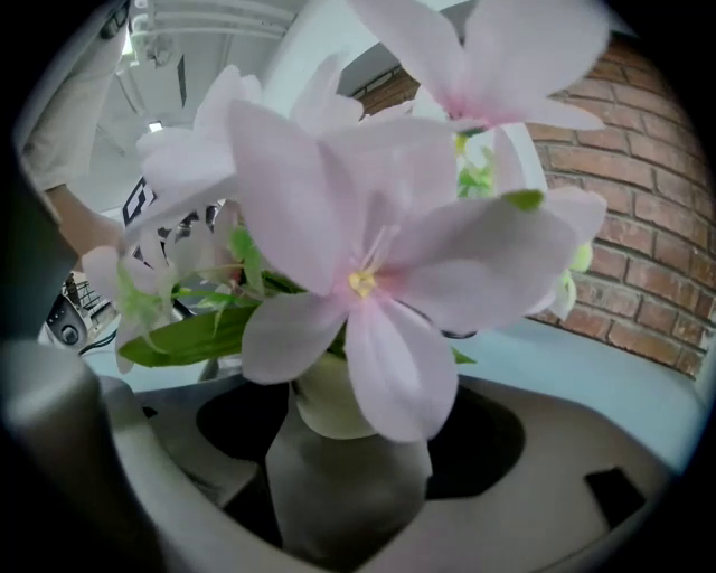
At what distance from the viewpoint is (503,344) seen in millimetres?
196

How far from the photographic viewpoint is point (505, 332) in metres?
0.221

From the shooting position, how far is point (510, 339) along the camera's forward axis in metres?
0.203

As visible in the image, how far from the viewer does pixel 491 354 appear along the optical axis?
7.15 inches
